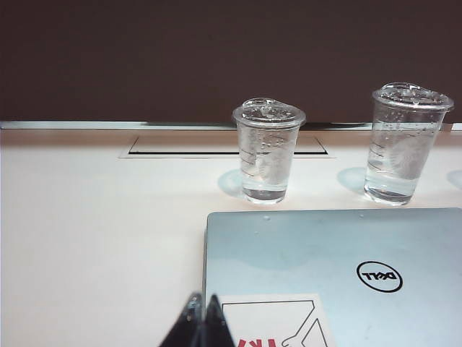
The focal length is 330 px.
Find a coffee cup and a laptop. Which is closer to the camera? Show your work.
Coffee cup: pixel (267, 155), depth ~ 42.2 cm
Laptop: pixel (325, 252), depth ~ 34.0 cm
Depths: 34.0 < 42.2
Answer: laptop
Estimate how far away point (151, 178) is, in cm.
52.4
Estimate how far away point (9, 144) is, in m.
0.633
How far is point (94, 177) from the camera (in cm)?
52.2
